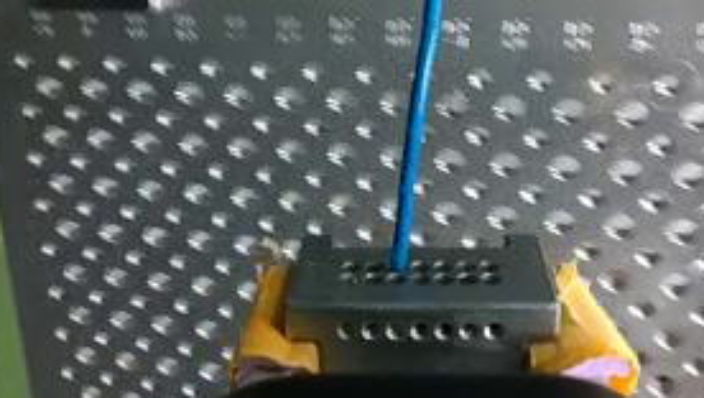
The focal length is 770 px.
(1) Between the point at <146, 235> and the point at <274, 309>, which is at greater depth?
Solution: It would be the point at <146, 235>.
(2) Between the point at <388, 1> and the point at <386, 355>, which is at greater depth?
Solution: It would be the point at <388, 1>.
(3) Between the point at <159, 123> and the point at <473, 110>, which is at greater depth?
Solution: It would be the point at <159, 123>.
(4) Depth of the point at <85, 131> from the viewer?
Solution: It's about 31.2 centimeters away.
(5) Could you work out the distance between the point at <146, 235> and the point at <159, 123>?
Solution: approx 4.9 centimeters
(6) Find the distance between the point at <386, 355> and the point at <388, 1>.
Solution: The distance is about 16.6 centimeters.
